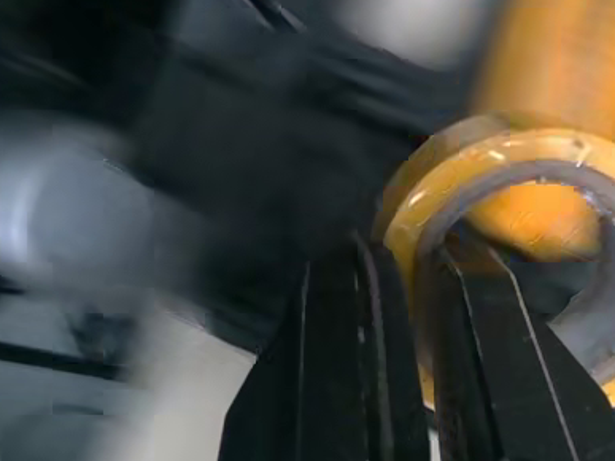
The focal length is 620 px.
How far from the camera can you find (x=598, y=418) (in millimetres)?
60

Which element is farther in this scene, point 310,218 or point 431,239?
point 310,218

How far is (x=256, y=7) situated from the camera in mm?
153

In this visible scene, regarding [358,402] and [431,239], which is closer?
[358,402]

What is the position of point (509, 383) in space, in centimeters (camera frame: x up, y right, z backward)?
(-1.5, 2.0, -6.1)

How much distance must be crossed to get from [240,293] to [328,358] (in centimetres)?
8.4

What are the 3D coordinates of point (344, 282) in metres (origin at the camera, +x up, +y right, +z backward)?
(-0.006, 0.004, -0.076)

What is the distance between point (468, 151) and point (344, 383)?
3.6 cm

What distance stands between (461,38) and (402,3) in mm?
18

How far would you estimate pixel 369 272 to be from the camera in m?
0.077

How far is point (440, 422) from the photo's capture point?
71mm

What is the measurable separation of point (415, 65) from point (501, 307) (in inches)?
3.59

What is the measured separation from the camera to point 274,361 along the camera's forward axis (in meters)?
0.067

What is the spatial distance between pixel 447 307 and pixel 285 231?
7.7 cm

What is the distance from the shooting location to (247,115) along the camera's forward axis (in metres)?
0.152

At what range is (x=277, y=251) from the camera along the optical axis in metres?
0.147

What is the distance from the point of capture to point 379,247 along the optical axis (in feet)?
0.270

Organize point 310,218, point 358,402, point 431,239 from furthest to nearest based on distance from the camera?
point 310,218
point 431,239
point 358,402

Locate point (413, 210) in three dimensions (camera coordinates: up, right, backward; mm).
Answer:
(3, 14, -84)

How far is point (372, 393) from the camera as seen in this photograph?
62 mm

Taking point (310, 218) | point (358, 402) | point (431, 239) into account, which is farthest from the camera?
point (310, 218)
